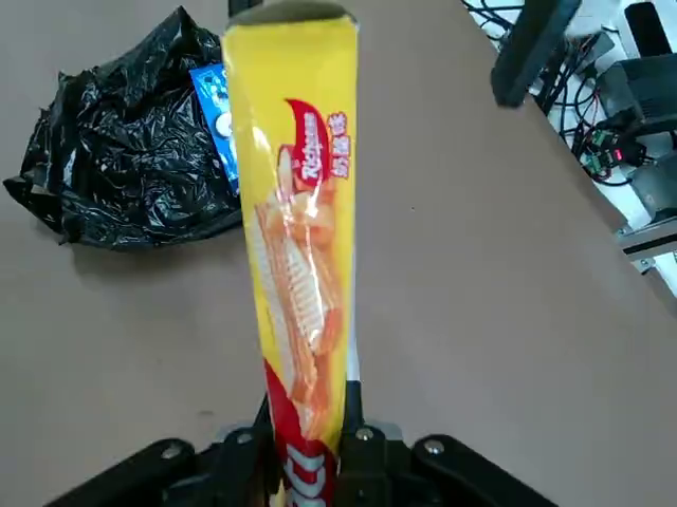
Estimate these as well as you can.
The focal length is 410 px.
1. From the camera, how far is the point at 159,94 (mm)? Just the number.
595
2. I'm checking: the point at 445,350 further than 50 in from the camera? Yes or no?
no
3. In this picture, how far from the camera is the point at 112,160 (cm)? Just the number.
56.7
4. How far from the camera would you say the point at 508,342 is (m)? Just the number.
0.584
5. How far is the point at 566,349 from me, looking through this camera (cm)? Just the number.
59.3
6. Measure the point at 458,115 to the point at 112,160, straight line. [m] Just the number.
0.527
